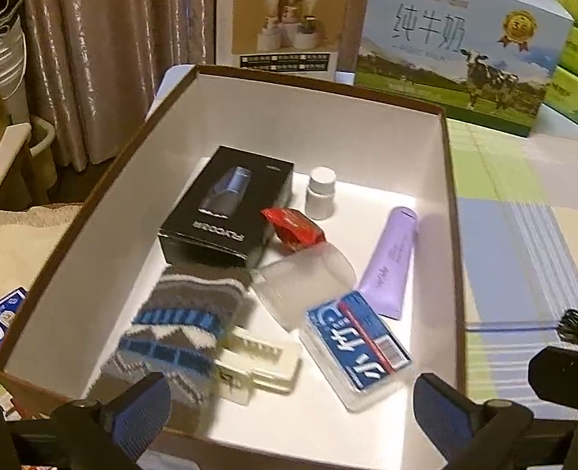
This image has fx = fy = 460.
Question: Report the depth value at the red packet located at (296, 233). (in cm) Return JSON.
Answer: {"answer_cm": 36.8}

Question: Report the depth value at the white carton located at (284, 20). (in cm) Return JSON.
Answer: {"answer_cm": 46.8}

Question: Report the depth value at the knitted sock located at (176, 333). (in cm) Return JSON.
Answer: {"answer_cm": 29.1}

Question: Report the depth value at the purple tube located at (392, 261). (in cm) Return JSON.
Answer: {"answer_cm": 38.9}

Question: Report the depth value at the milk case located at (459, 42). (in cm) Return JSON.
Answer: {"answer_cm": 52.2}

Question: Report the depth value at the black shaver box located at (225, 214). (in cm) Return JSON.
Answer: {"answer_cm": 37.5}

